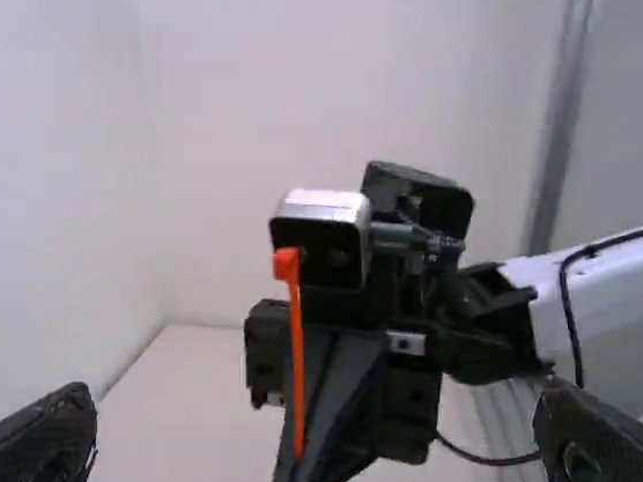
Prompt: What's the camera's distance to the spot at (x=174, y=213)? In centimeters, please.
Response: The depth is 97.8cm.

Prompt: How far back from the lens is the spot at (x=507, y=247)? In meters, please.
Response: About 0.911m.

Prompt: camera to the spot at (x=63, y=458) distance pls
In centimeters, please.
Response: Roughly 8.2cm from the viewpoint.

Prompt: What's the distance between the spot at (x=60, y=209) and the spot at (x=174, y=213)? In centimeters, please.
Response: My estimate is 29.6cm.

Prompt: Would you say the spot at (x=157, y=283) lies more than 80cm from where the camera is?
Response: yep

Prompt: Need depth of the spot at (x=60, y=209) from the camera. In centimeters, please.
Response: 69.6cm.

